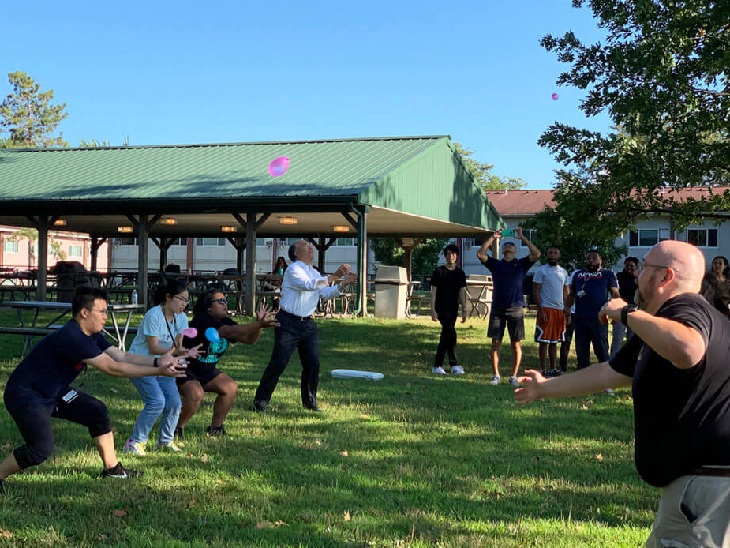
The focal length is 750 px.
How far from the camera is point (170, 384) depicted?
6203 millimetres

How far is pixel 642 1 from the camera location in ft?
38.6

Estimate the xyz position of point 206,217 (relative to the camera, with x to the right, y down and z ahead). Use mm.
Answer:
(-5387, -1917, 25318)

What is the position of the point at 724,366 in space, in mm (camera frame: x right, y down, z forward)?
(1270, 327, 2641)

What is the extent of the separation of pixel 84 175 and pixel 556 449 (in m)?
20.0

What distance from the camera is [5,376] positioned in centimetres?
1011

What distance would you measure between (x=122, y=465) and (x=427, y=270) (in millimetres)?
39945

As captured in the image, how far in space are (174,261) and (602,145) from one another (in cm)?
4821

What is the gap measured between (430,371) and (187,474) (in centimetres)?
663

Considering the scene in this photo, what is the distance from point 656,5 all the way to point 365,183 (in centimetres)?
805

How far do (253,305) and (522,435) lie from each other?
1372 cm

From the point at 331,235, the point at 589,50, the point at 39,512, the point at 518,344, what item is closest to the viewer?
the point at 39,512

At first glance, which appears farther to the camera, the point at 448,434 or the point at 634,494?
the point at 448,434

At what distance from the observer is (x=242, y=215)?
2389 centimetres

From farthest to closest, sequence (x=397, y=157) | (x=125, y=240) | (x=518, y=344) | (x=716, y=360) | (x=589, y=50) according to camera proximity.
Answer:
(x=125, y=240)
(x=397, y=157)
(x=589, y=50)
(x=518, y=344)
(x=716, y=360)

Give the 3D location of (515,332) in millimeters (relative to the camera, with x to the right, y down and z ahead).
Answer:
(2102, 820, 10416)

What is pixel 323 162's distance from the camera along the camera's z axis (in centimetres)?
2187

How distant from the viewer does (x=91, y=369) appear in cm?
1104

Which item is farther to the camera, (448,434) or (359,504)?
(448,434)

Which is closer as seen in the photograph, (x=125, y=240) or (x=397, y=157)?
(x=397, y=157)

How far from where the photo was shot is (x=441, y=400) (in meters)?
9.00

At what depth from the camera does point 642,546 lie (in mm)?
4285

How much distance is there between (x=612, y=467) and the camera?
6139 mm
